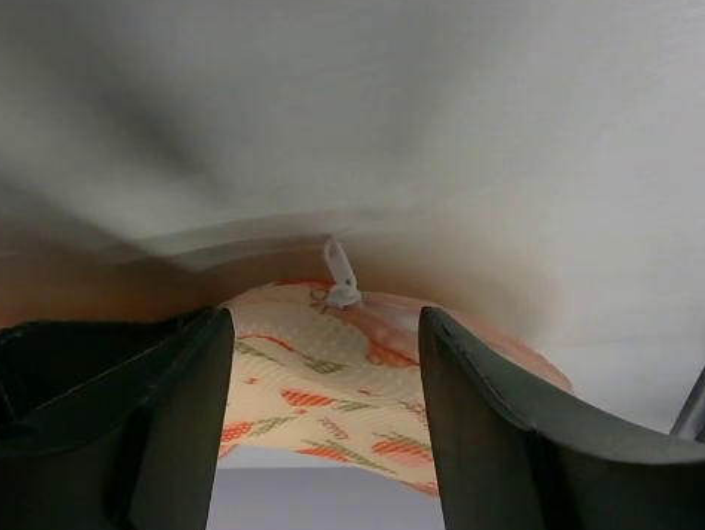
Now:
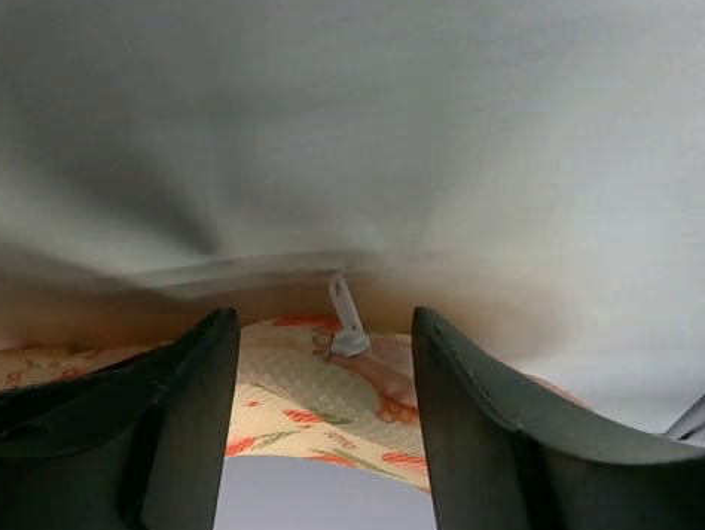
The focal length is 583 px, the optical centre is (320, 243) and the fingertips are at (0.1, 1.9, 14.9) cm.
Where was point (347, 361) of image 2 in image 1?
[340, 311]
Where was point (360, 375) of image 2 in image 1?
[352, 324]
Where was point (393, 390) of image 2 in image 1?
[381, 336]
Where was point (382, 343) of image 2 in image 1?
[373, 299]
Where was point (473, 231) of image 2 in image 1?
[454, 190]
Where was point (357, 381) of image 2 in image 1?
[349, 328]
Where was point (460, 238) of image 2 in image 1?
[442, 201]
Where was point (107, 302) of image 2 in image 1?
[120, 273]
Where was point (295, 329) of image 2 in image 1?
[293, 287]
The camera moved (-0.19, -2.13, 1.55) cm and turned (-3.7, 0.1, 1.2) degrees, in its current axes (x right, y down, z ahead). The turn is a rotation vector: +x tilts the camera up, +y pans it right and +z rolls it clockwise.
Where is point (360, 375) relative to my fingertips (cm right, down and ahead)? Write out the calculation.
Match in image 1: (352, 324)
Lens distortion: small
With the camera's turn undone = (352, 324) rotated by (3.7, -0.1, -1.2) degrees = (352, 285)
Shift in y = 285 - 375 = -90 px
Pixels from centre = 285 - 243 = 42 px
Depth = (focal length · move down - pixels from centre · move ahead) / shift = (583 · (-2.13) - 42 · 1.55) / (-90) = (-1241.79 - 65.1) / (-90) = -1306.89 / (-90) = 14.5 cm
Right of the camera = (x - centre x) · depth / focal length = (360 - 320) · 14.5 / 583 = 1.0 cm
Down from the camera = (y - centre y) · depth / focal length = (375 - 243) · 14.5 / 583 = 3.3 cm
From the fingertips = (right, down, depth) - fingertips = (1.0, 3.3, 14.5) - (0.1, 1.9, 14.9) = (0.9, 1.4, -0.4) cm
Between the fingers? yes
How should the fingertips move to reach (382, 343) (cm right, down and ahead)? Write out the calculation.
Match in image 1: (373, 299)
Lens distortion: small
With the camera's turn undone = (373, 299) rotated by (3.7, -0.1, -1.2) degrees = (373, 260)
Shift in y = 260 - 343 = -83 px
Pixels from centre = 260 - 243 = 17 px
Depth = (focal length · move down - pixels from centre · move ahead) / shift = (583 · (-2.13) - 17 · 1.55) / (-83) = (-1241.79 - 26.35) / (-83) = -1268.14 / (-83) = 15.3 cm
Right of the camera = (x - centre x) · depth / focal length = (382 - 320) · 15.3 / 583 = 1.6 cm
Down from the camera = (y - centre y) · depth / focal length = (343 - 243) · 15.3 / 583 = 2.6 cm
From the fingertips = (right, down, depth) - fingertips = (1.6, 2.6, 15.3) - (0.1, 1.9, 14.9) = (1.5, 0.7, 0.4) cm
Between the fingers? yes
